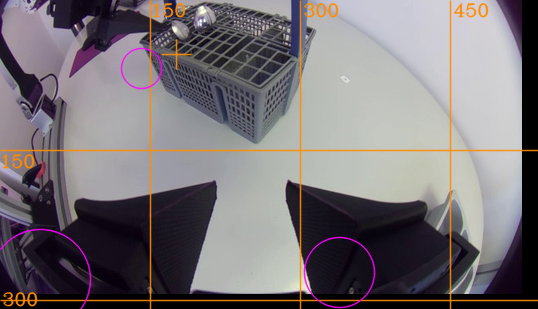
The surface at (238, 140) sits 0.270 meters from the camera.
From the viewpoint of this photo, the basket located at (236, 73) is 0.169 meters away.
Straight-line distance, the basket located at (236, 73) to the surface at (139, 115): 0.231 meters.
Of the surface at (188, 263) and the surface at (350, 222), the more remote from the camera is the surface at (188, 263).
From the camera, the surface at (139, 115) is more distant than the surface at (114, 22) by 0.143 meters.
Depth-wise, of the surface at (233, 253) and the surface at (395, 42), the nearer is the surface at (233, 253).
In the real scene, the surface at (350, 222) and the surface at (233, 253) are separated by 0.196 meters, point to point.
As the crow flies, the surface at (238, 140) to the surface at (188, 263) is 0.203 meters.
